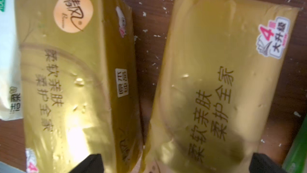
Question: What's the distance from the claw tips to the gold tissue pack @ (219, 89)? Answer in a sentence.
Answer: The gold tissue pack @ (219, 89) is located 0.052 metres from the end effector's fingertips.

